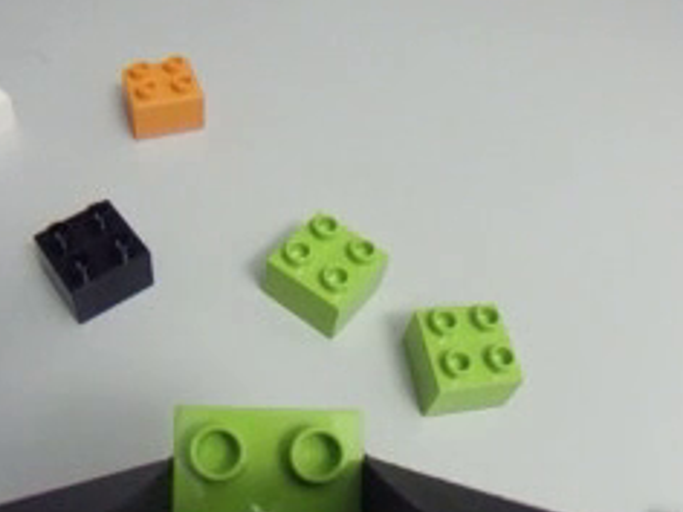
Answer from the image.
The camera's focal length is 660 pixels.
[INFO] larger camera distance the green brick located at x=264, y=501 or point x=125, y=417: point x=125, y=417
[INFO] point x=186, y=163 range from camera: 0.27 m
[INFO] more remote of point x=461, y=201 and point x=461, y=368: point x=461, y=201
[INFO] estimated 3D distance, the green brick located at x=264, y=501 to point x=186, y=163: 0.19 m
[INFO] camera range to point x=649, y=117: 0.36 m
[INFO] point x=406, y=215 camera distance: 0.27 m
